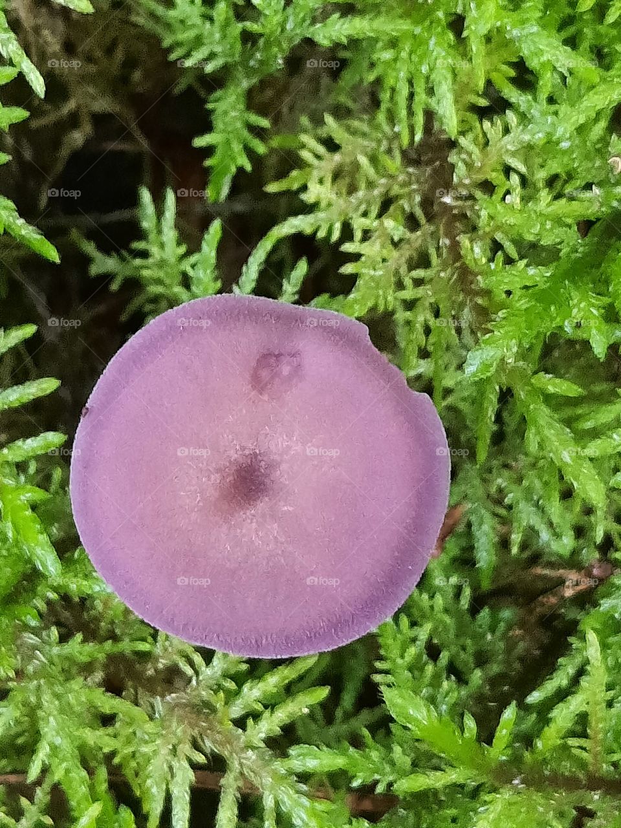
1. What's the z-distance of the spot at (39, 207) from the camera?
Around 0.130 m.
2. Estimate the distance from the camera to the mushroom cap.
Around 0.105 m.
3. depth from camera for the spot at (414, 288)
Around 0.124 m.
4. Looking at this photo, what's the depth of the spot at (187, 681)?
Around 0.123 m.
5. Distance of the spot at (511, 621) from the lens?
Around 0.129 m.
